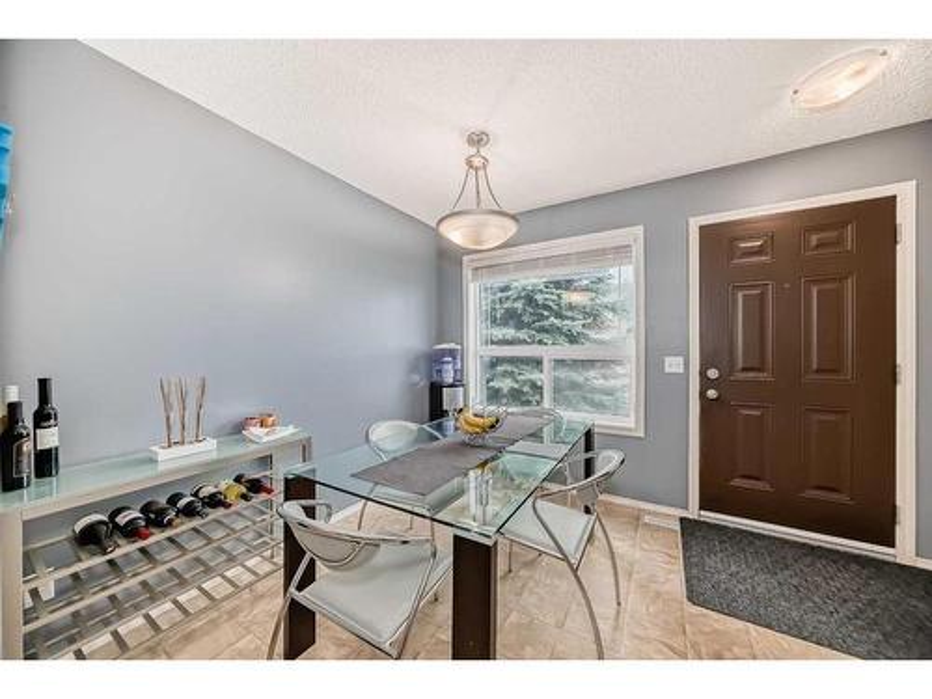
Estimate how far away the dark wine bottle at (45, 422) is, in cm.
121.7
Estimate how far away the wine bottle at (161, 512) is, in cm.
142.2
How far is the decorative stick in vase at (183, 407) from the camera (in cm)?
160.5
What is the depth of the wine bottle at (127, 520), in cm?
133.4
